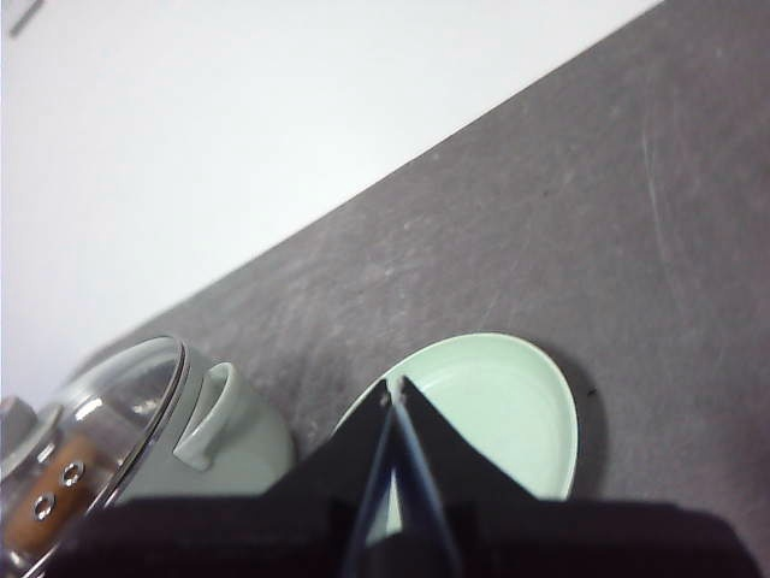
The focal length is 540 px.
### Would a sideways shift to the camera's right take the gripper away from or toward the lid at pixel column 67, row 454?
away from

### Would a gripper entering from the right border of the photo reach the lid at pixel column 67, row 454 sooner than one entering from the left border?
no

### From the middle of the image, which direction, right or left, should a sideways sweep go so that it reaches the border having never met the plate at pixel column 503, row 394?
left

